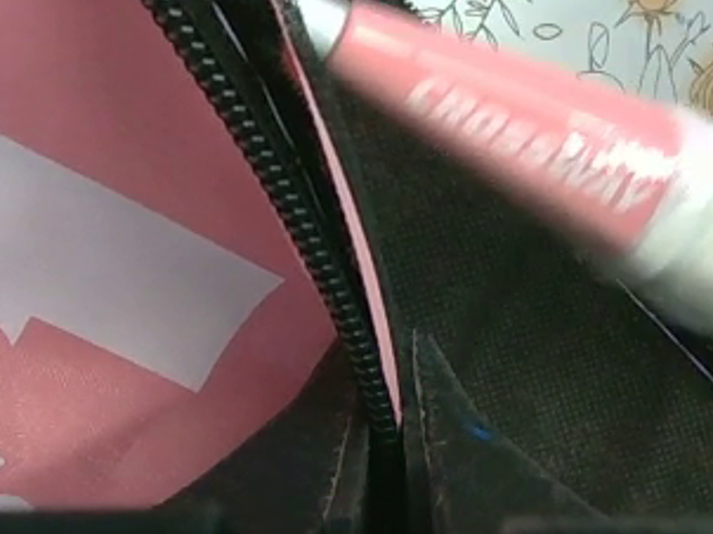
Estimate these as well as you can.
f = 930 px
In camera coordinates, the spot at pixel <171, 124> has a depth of 15.4 cm.
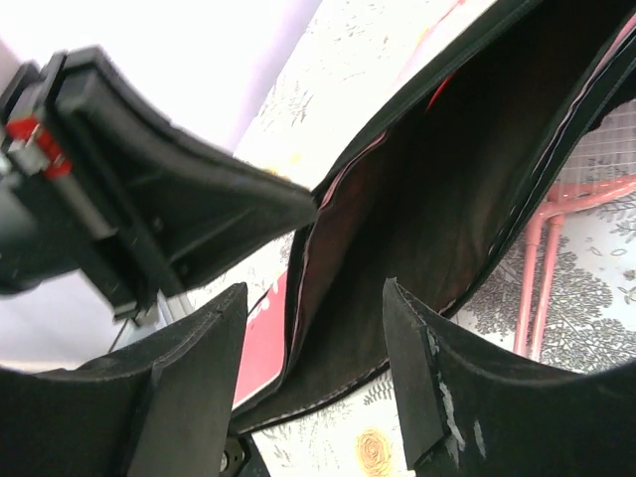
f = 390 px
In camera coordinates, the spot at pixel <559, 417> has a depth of 4.6 cm.
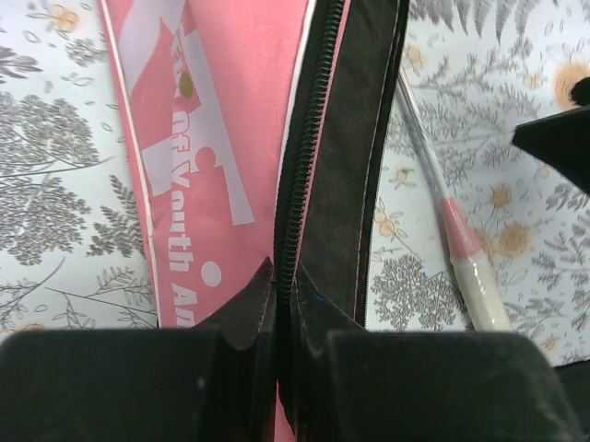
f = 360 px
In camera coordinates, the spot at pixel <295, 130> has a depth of 11.5 cm.
